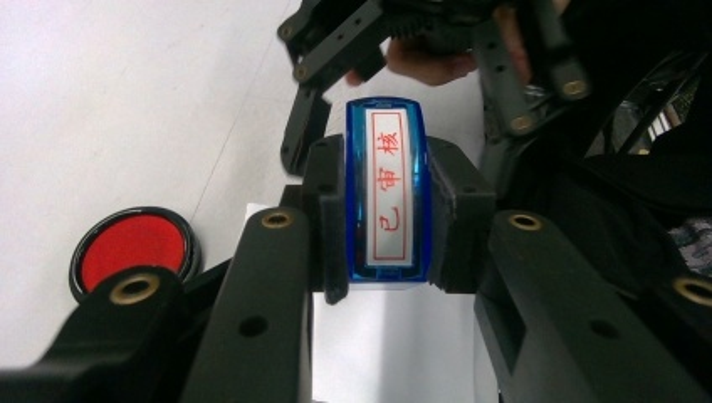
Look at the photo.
**Report the depth value at the spot at pixel x=240, y=269. (Unit: cm) Number only.**
6.6

**Could you work out the distance between the spot at pixel x=259, y=266 and the spot at pixel x=246, y=353, in cm? Number only.**
1.9

**Seen from the camera, which is farther off, the spot at pixel x=32, y=360 or the spot at pixel x=246, y=353?**
spot at pixel x=32, y=360

**Range to the spot at pixel x=153, y=355, in cm? Number only.**
5.4

**Quick one: depth of the spot at pixel x=371, y=103, in cm? Number only.**
11.4

**What's the camera depth reading for the spot at pixel x=259, y=266, in cm? Number only.**
6.7

**What is the Euclidean distance between the spot at pixel x=365, y=212 and the spot at pixel x=32, y=360, in cm? Number only.**
20.8

